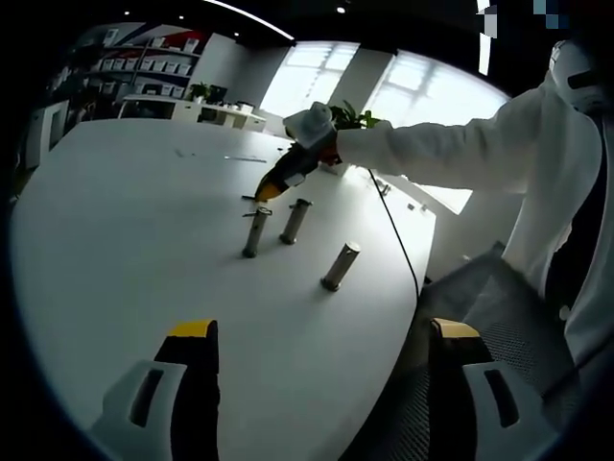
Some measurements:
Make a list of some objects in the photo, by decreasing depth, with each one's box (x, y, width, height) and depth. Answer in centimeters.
- black monitor: [207, 85, 20, 19]; 260.5 cm
- green potted plant: [190, 82, 21, 22]; 212.7 cm
- white desk: [118, 94, 148, 38]; 187.2 cm
- green potted plant: [321, 100, 60, 76]; 83.6 cm
- metal cylinder: [279, 199, 34, 46]; 27.1 cm
- metal cylinder: [320, 242, 40, 49]; 25.0 cm
- metal cylinder: [243, 206, 29, 52]; 21.0 cm

